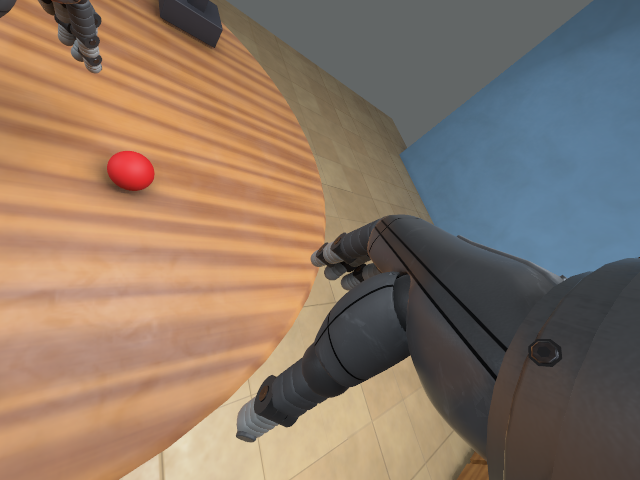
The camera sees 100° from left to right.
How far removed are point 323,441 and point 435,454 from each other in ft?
2.858

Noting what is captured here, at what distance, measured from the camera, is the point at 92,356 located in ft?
0.880

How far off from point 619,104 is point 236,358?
369.1cm

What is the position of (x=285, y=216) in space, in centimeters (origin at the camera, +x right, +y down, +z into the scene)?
(-7.1, -4.9, 55.2)

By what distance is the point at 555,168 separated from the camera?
2.660m

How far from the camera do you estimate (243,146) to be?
1.863 feet

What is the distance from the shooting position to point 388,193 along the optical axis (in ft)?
9.760

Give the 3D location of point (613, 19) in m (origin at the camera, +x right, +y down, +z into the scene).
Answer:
(2.675, -2.010, 2.435)

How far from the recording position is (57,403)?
0.239m

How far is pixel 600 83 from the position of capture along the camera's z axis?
246.9 centimetres

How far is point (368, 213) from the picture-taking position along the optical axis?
2443 mm

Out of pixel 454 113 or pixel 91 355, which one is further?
pixel 454 113

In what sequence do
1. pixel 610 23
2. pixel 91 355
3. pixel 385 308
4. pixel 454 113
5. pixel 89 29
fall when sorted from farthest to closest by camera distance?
1. pixel 454 113
2. pixel 610 23
3. pixel 91 355
4. pixel 89 29
5. pixel 385 308

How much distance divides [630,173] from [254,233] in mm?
3384

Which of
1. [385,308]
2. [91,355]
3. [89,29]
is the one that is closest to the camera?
[385,308]

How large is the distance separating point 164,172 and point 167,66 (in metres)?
0.271

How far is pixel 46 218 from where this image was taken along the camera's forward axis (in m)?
0.295

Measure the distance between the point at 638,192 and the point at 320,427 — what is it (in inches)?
124.24

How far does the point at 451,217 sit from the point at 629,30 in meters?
2.148

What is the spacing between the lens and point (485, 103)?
3.148 metres

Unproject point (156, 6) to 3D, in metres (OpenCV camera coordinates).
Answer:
(-0.365, -0.521, 0.596)

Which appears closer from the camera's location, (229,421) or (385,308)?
(385,308)

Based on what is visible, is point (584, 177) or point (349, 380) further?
point (584, 177)
